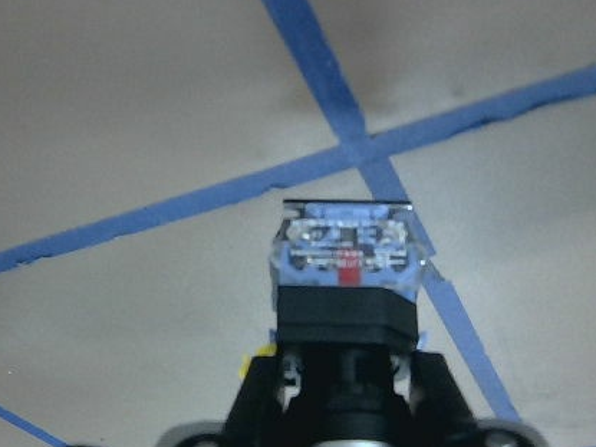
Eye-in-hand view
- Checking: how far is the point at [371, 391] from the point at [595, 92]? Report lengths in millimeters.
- Approx. 100 mm.
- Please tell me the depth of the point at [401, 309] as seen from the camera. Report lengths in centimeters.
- Approx. 15.1 cm.
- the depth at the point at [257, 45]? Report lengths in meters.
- Approx. 0.170 m.
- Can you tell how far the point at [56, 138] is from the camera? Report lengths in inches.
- Approx. 7.8 in.
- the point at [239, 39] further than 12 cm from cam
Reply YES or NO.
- YES.
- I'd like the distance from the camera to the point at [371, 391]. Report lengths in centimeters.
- Approx. 14.0 cm.
